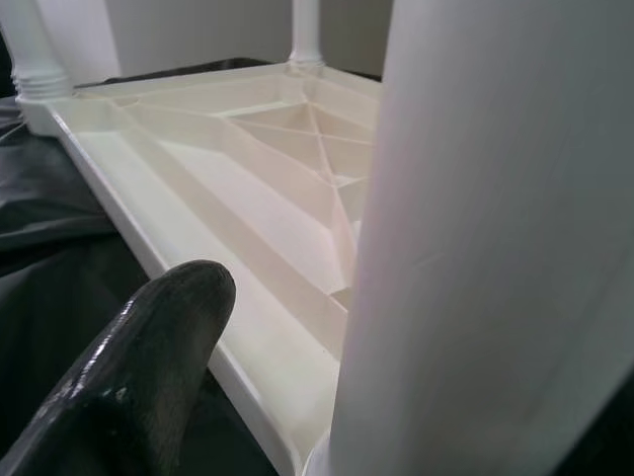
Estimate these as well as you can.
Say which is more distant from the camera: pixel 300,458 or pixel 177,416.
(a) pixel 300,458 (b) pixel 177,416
a

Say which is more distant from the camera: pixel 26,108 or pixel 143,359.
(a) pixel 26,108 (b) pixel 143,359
a

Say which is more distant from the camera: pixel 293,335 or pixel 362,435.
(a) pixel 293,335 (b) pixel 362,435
a

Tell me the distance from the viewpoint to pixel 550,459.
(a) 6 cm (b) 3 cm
a

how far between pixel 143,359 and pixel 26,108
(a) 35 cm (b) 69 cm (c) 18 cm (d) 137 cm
a

